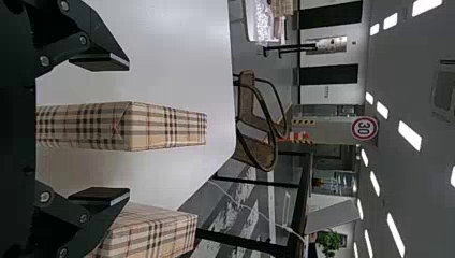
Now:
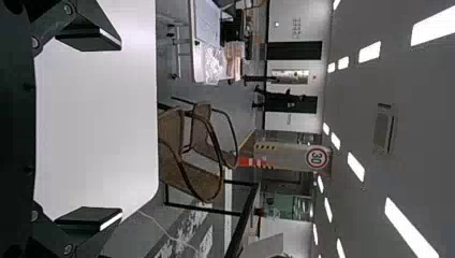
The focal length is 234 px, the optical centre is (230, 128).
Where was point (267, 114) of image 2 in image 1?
[303, 88]
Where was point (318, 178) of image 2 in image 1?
[361, 152]
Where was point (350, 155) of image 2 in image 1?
[401, 123]
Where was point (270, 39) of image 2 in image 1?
[303, 6]
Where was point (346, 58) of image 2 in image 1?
[393, 15]
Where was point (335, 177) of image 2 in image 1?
[383, 149]
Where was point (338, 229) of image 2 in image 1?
[388, 203]
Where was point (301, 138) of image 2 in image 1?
[340, 110]
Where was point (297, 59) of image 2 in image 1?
[334, 25]
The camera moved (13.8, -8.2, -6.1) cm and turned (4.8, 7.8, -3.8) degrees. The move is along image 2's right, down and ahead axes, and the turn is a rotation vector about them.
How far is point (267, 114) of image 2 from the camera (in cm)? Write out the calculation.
Match in image 1: (303, 88)
Lens distortion: small
With the camera's turn undone = (303, 88) rotated by (-4.8, -7.8, 3.8) degrees = (270, 113)
Shift in x = 270 − 267 = 3 px, too small to triangulate
Depth ≈ 931.6 cm
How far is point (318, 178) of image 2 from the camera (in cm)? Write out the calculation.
Match in image 1: (361, 152)
Lens distortion: small
With the camera's turn undone = (361, 152) rotated by (-4.8, -7.8, 3.8) degrees = (321, 177)
Shift in x = 321 − 318 = 3 px, too small to triangulate
Depth ≈ 909.0 cm
